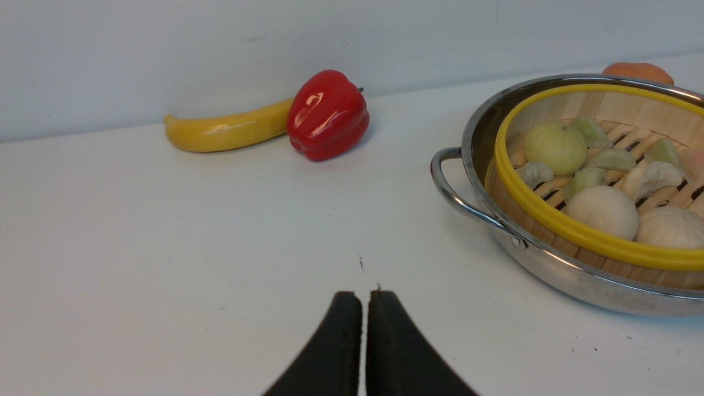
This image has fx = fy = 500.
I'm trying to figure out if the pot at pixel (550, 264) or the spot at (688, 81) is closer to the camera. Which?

The pot at pixel (550, 264)

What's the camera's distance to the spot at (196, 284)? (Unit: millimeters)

408 millimeters

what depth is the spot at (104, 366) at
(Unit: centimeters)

35.7 centimeters

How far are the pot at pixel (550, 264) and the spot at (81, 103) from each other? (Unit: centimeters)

51.1 centimeters

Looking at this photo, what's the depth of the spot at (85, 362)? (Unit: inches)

14.1 inches

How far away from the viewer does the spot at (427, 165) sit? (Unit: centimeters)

51.6 centimeters

